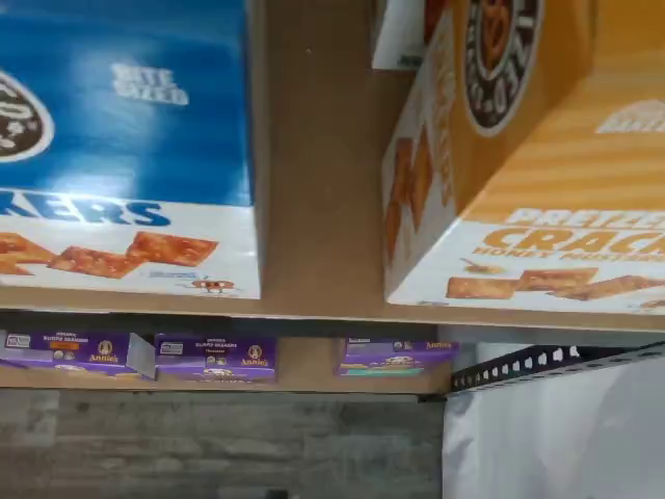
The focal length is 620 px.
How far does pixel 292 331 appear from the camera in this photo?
33.6 centimetres

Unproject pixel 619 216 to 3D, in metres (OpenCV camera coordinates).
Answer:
(0.076, -0.012, 0.172)

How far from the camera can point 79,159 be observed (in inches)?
5.96

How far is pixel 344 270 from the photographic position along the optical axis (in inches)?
12.32

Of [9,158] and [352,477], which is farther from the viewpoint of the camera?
[352,477]

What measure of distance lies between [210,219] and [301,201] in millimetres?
134

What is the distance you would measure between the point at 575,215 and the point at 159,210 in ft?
0.385

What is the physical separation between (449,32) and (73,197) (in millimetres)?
124

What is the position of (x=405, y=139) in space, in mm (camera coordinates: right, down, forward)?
(27, -50, 261)

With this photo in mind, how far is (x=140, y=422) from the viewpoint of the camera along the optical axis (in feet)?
3.187

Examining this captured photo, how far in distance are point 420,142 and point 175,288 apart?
0.419 feet

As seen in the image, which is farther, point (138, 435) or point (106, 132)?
point (138, 435)

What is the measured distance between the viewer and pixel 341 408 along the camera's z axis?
1007 millimetres

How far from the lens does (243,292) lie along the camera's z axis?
291 mm

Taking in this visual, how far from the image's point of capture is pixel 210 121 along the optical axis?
12.9 cm

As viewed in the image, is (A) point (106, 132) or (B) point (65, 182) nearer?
(A) point (106, 132)

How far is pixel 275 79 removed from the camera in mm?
337

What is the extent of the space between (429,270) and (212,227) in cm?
8.8

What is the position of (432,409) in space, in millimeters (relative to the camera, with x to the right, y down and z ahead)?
(148, 240, 1018)

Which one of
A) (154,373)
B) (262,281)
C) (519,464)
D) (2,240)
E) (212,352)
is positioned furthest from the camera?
(519,464)

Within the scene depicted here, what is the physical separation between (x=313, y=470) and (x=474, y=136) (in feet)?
2.920

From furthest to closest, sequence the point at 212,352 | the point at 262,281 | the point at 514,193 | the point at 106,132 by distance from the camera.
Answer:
the point at 212,352
the point at 262,281
the point at 514,193
the point at 106,132

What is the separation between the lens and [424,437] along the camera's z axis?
1006mm
